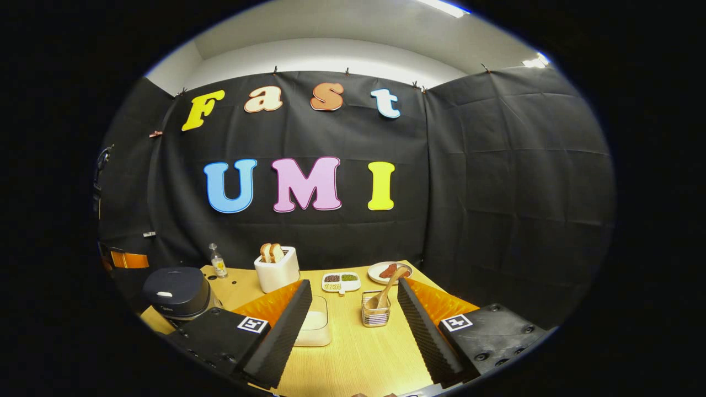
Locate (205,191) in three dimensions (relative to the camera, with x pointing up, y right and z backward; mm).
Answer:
(70, -809, -701)

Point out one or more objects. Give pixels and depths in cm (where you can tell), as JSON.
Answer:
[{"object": "divided dish", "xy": [341, 282], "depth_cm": 67.8}, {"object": "clear rice box", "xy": [315, 326]}, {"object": "wooden spoon", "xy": [386, 289], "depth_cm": 45.5}, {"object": "toaster", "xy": [277, 270], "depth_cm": 54.1}, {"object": "chopstick holder", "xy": [376, 315], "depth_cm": 39.1}, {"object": "small bottle", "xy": [218, 261], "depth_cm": 58.7}]

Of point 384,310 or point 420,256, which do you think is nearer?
point 384,310

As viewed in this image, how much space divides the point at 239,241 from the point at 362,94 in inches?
50.97

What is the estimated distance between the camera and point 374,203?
1.03m

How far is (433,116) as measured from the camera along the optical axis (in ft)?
3.91

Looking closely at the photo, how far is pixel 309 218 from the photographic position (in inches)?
35.65

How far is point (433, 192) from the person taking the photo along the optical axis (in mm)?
1118

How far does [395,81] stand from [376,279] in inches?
63.47

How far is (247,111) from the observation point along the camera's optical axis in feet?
2.52

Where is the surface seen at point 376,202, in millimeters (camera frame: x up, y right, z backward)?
(2, 128, -1032)

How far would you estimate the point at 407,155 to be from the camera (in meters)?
1.12

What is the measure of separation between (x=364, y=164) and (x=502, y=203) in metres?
0.86

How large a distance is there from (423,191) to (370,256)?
61.0cm

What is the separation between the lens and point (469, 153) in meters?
0.95

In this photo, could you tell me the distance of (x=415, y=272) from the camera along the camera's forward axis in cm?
72.5

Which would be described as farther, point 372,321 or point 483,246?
point 483,246
